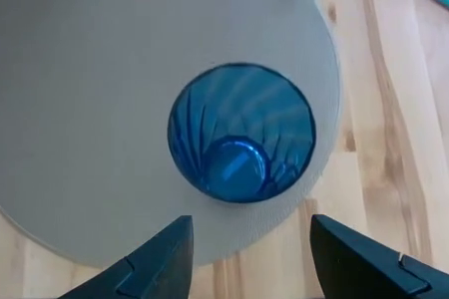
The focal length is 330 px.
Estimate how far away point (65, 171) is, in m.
0.299
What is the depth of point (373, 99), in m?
0.324
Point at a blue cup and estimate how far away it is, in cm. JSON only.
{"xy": [242, 136], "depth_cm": 30.1}
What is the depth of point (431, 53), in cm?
33.7
